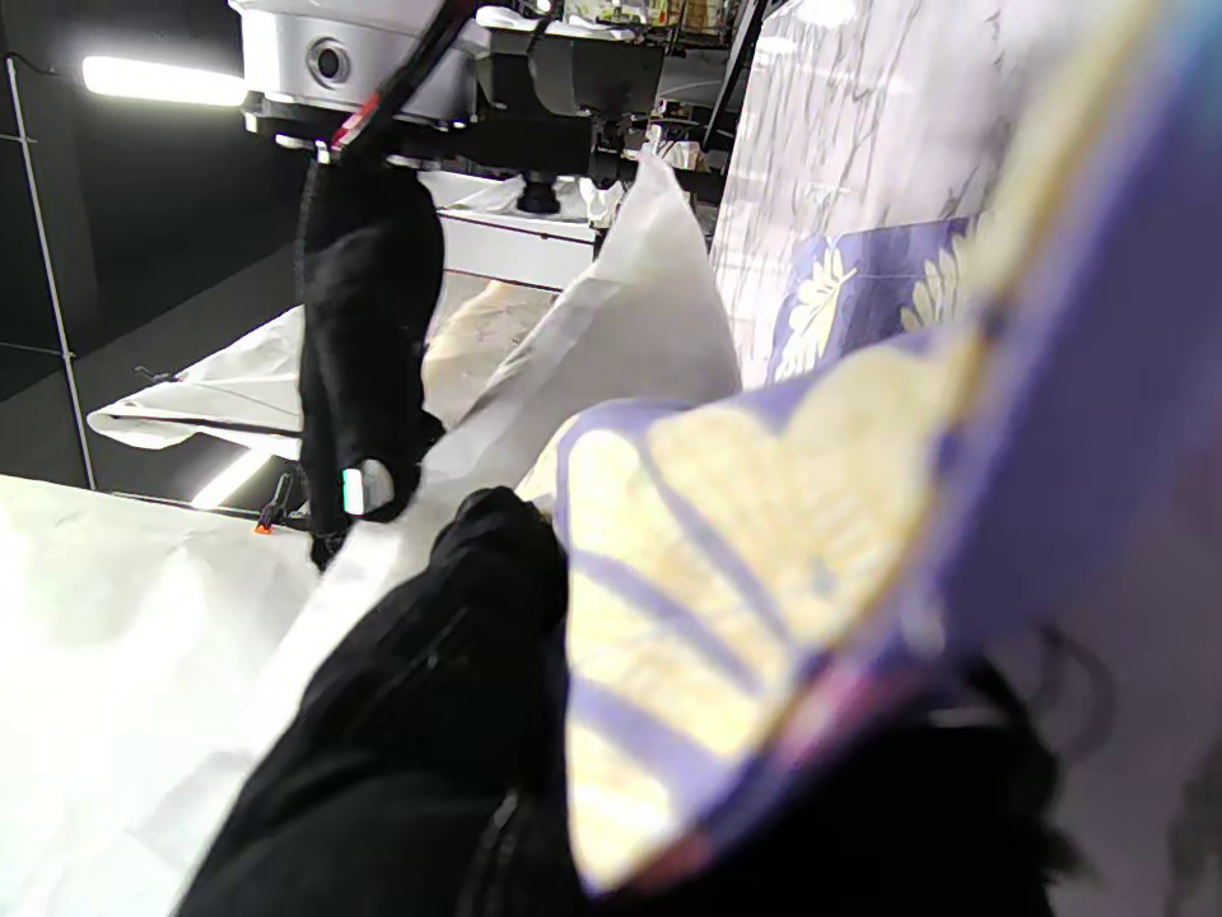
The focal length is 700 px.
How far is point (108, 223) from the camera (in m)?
3.193
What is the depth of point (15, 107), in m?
2.640
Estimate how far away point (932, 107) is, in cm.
26.2
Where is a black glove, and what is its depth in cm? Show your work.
Pixel: (372, 227)
Endpoints: (369, 164), (369, 518)
Span in pixels = 518 - 164 = 354 px
Real span ≈ 12.0 cm
Depth = focal length · real span / span in pixels = 700 · 12.0 / 354 = 23.7 cm
